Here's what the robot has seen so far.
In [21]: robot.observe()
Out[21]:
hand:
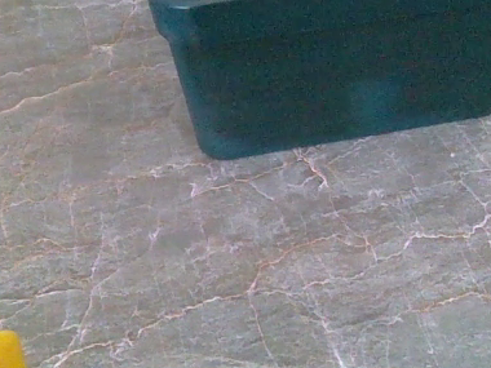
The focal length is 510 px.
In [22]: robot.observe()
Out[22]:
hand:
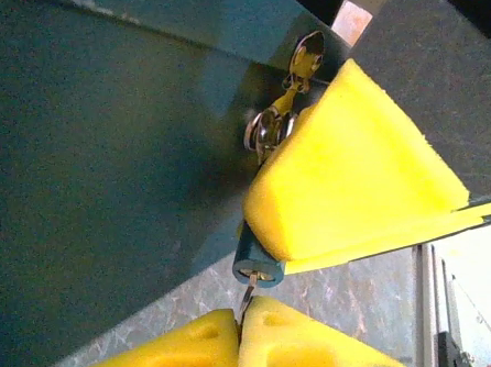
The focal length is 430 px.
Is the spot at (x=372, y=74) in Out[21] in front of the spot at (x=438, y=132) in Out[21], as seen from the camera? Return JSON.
{"result": true}
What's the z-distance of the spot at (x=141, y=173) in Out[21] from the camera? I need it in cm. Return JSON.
{"result_cm": 19.9}
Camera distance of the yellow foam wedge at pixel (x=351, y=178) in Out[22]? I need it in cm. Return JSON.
{"result_cm": 8.4}
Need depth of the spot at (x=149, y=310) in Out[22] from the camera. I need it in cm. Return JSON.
{"result_cm": 20.0}
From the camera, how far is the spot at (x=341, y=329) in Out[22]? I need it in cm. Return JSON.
{"result_cm": 33.2}
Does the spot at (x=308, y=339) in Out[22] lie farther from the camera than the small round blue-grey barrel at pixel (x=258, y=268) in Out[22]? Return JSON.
{"result": false}
